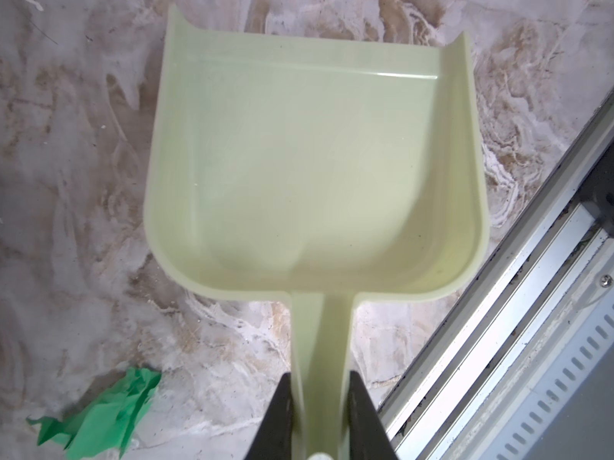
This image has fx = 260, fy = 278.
Is distance camera to the spot at (331, 106) smaller than 3.1 in? no
Which object has the greater depth, the spot at (588, 15) or the spot at (252, 89)? the spot at (588, 15)
From this vantage point, how far off is the spot at (488, 183)? about 7.2 in
Range to the spot at (409, 21)? about 6.5 in
